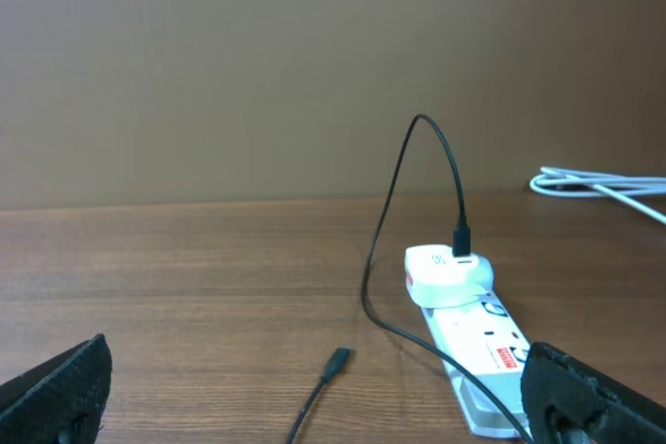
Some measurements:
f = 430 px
The horizontal offset in the image from the tool tip to the white adapter at (x=475, y=331) is twelve centimetres right.
The white adapter at (x=475, y=331) lies at roughly thirty-three centimetres from the camera.
